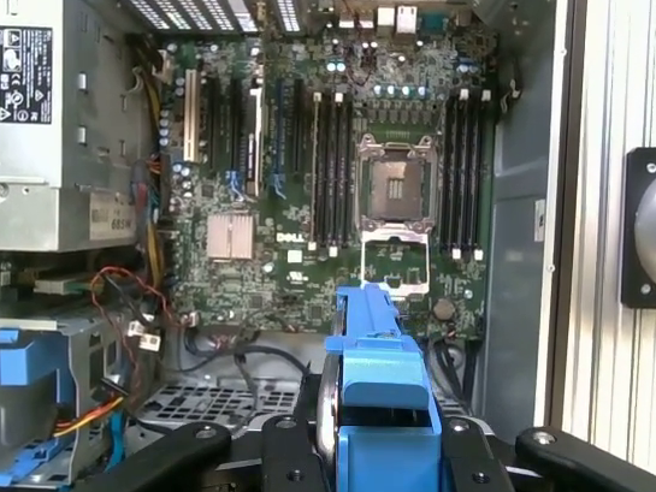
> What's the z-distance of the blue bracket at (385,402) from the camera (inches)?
4.2 in
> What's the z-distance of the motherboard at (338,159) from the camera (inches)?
18.2 in
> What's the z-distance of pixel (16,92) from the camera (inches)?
12.7 in
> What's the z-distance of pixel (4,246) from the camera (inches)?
12.9 in
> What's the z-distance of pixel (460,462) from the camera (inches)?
3.9 in
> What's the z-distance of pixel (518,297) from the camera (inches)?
14.9 in
